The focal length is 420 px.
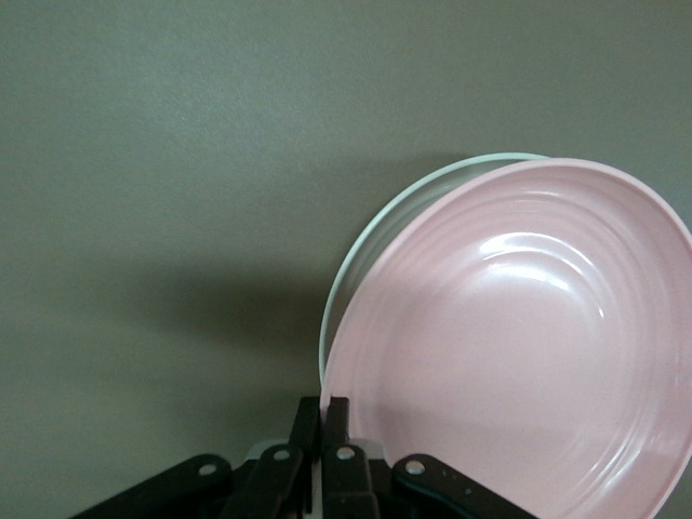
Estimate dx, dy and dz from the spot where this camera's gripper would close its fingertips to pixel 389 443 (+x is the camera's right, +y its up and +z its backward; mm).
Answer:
(28, -17, -19)

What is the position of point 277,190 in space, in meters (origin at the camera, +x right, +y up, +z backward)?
(-0.035, 0.036, -0.204)

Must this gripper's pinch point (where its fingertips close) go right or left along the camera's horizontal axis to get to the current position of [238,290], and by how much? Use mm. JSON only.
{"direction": "left", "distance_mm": 45}

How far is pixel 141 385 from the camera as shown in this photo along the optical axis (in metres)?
0.206

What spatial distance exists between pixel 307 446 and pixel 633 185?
17.0 centimetres

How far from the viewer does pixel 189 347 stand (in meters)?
0.208

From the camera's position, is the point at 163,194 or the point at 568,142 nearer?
the point at 163,194

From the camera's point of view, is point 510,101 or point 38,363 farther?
point 510,101

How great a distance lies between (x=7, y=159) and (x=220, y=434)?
16.1 cm

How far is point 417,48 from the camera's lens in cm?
20.6

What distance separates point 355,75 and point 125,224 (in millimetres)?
129

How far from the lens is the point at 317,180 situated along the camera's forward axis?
207 millimetres

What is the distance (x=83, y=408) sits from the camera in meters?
0.202

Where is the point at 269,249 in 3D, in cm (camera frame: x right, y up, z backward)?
(-4.0, 0.7, -20.8)

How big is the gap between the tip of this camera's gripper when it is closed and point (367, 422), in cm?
2.0

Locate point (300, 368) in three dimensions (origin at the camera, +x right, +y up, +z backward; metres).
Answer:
(-0.026, -0.055, -0.221)

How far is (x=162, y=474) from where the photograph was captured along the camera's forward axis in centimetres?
10.8

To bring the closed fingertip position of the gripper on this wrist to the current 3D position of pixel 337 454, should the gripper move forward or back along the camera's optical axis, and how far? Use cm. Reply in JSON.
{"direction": "back", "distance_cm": 4.7}

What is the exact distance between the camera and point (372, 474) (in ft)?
0.380

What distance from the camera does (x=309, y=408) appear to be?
0.495 feet

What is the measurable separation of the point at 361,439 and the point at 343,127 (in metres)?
0.142

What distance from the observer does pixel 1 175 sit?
18.0 centimetres

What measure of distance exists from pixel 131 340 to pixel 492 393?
7.09 inches
